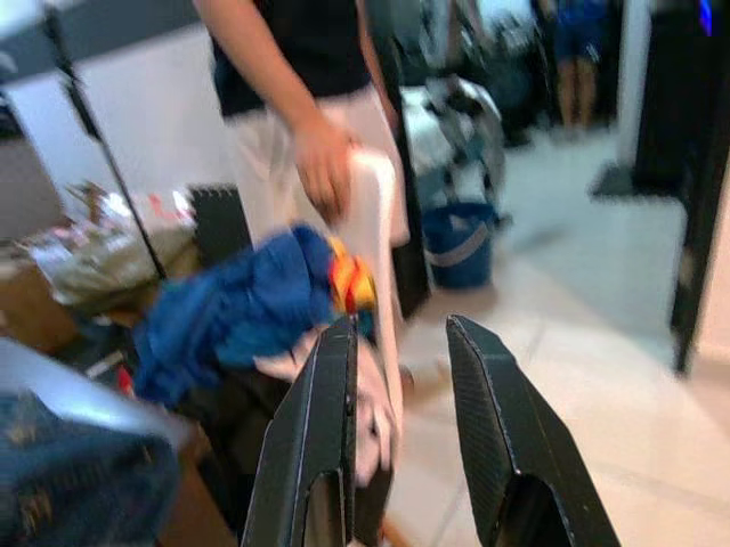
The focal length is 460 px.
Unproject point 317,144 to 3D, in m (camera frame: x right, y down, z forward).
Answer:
(-0.062, -0.165, 0.621)

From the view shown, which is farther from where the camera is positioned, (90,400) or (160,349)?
(160,349)

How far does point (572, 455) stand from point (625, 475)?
3.604ft

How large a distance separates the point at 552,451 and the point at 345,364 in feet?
0.121

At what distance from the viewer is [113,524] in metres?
0.235

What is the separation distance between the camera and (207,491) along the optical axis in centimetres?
31.0

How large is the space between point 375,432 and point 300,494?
448 mm

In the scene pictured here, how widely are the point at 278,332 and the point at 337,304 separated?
0.077m

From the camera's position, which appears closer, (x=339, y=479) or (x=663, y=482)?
(x=339, y=479)

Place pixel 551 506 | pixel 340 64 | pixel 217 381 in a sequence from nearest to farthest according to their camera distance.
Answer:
pixel 551 506, pixel 217 381, pixel 340 64

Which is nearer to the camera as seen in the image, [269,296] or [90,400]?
[90,400]

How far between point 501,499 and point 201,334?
47.7 cm

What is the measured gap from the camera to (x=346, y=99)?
92.0 cm

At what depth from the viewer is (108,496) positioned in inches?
9.15

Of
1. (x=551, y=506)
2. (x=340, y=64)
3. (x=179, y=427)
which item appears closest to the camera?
(x=551, y=506)

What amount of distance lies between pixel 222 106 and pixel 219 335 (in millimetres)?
517

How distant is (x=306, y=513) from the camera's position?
0.206 ft

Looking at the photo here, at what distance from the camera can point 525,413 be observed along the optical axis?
76 millimetres

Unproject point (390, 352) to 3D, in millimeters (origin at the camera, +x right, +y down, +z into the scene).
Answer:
(29, 95, 518)

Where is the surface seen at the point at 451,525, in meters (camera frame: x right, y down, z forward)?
(0.174, 0.516, 0.925)

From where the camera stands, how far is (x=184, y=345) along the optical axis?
50.2 cm

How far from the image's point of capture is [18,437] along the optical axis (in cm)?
22.8

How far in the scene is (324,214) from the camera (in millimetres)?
636
